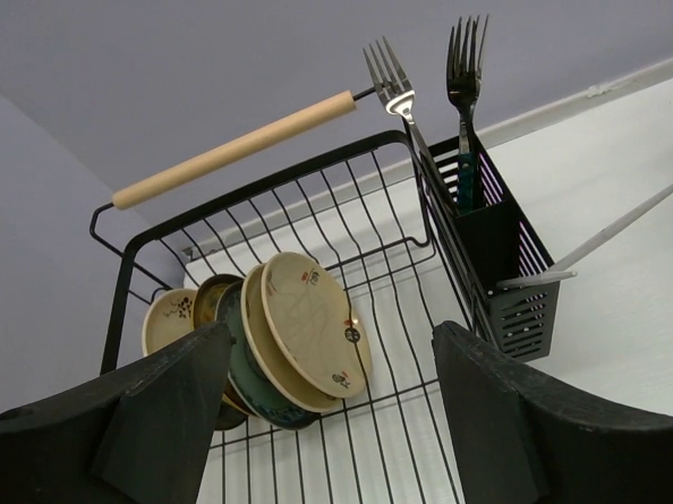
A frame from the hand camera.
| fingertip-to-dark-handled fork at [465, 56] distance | 268 mm |
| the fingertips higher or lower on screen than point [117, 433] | higher |
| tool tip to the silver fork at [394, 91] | 259 mm |
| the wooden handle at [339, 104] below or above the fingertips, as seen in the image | above |
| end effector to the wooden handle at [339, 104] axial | 277 mm |
